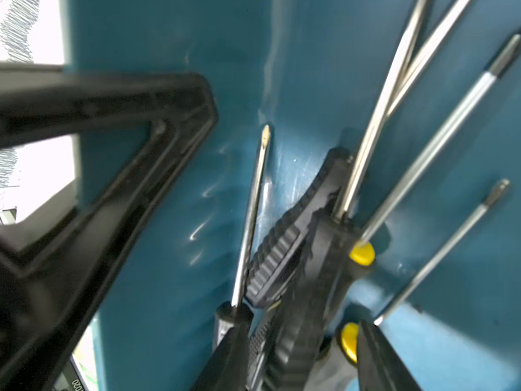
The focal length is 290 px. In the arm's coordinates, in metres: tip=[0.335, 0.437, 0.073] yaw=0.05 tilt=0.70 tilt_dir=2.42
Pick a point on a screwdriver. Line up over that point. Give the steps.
Screwdriver: at (301, 340)
Going straight down, the gripper lands at: (300, 343)
Offset right in the image ~ 0.000 m
Offset up in the image ~ 0.001 m
Image right, in the arm's axes = (cos(yaw), sin(yaw)) = (cos(0.05), sin(0.05)) = (0.999, 0.050)
Image up, in the arm's axes = (-sin(yaw), cos(yaw)) = (-0.050, 0.999)
Move = offset right * image right + offset up * image up = 0.000 * (0.999, 0.050) + 0.001 * (-0.050, 0.999) = (0.000, 0.001) m
Goal = tip + move = (0.335, 0.437) + (0.000, 0.001) = (0.335, 0.438) m
Distance to move = sqrt(0.000**2 + 0.001**2) = 0.001 m
Lined up before the move (within 0.02 m)? 0.001 < 0.02, so yes
